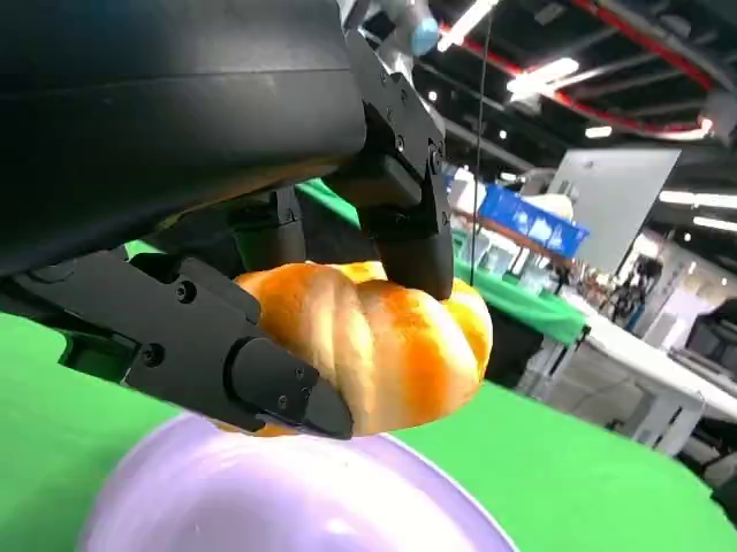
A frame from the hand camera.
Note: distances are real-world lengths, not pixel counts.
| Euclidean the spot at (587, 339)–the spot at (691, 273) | 196.3 in |
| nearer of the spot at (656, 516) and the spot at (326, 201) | The spot at (656, 516) |
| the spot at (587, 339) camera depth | 38.0 in |
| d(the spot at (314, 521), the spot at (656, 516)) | 13.9 in |
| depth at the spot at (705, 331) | 110.4 in |
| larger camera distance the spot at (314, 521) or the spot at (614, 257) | The spot at (614, 257) |
